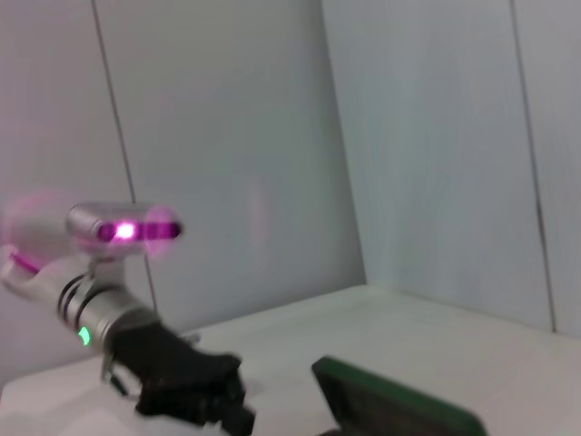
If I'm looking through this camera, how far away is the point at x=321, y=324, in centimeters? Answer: ~82.9 centimeters
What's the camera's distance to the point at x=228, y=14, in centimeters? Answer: ~90.1 centimeters
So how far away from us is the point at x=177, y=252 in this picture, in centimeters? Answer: ~89.0 centimeters
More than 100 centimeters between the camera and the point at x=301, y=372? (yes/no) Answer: No
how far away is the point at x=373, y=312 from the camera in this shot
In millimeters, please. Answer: ~856 millimeters
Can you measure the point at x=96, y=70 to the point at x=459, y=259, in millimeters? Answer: ~595 millimeters
